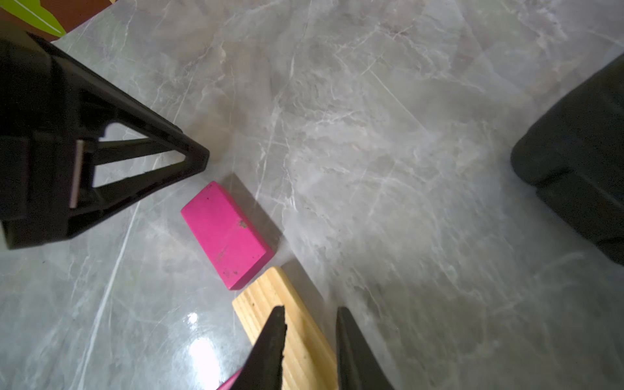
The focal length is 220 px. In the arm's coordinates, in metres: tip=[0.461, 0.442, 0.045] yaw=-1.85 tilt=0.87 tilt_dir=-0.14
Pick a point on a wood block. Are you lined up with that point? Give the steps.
Wood block: at (267, 296)
Where the gripper would land, going straight down: (319, 313)
Error right in the picture ≈ -0.026 m
Error up in the picture ≈ 0.008 m
Picture right, in the arm's axes = (cos(yaw), sin(yaw)) = (cos(-1.85), sin(-1.85)) = (-0.276, -0.961)
Picture up, in the arm's axes = (-sin(yaw), cos(yaw)) = (0.961, -0.276)
Move = error right * picture right + error up * picture up = -0.026 * (-0.276, -0.961) + 0.008 * (0.961, -0.276) = (0.015, 0.023) m
Goal = tip + move = (0.461, 0.442) + (0.015, 0.023) = (0.476, 0.465) m
Distance to move = sqrt(0.015^2 + 0.023^2) = 0.027 m
Lined up (within 0.02 m)? 0.027 >= 0.02, so no
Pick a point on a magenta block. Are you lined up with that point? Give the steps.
Magenta block: at (226, 234)
Where the gripper would land, going straight down: (319, 313)
Error right in the picture ≈ -0.053 m
Error up in the picture ≈ 0.039 m
Picture right, in the arm's axes = (cos(yaw), sin(yaw)) = (cos(-1.85), sin(-1.85)) = (-0.276, -0.961)
Picture up, in the arm's axes = (-sin(yaw), cos(yaw)) = (0.961, -0.276)
Move = error right * picture right + error up * picture up = -0.053 * (-0.276, -0.961) + 0.039 * (0.961, -0.276) = (0.052, 0.040) m
Goal = tip + move = (0.461, 0.442) + (0.052, 0.040) = (0.513, 0.482) m
Distance to move = sqrt(0.052^2 + 0.040^2) = 0.066 m
Lined up (within 0.02 m)? 0.066 >= 0.02, so no
